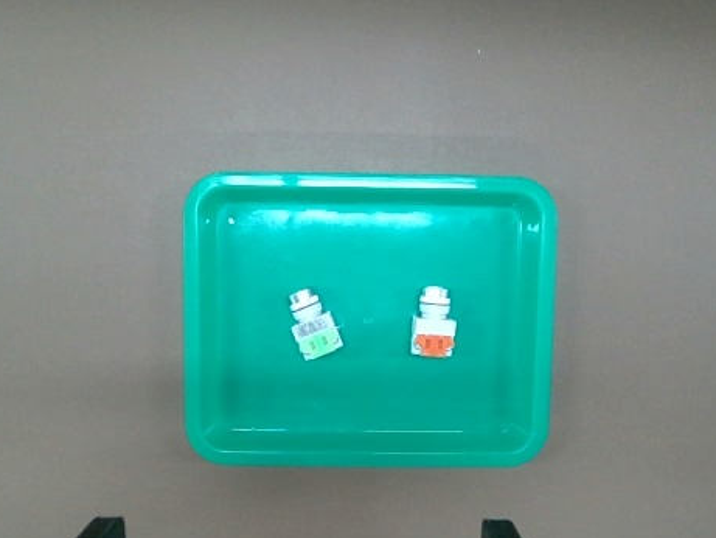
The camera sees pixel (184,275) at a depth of 531 mm.
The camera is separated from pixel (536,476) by 573 mm.
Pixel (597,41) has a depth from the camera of 569 mm.
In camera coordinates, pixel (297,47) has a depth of 557 mm.
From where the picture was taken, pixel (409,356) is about 567 mm away.
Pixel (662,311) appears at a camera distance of 576 mm.
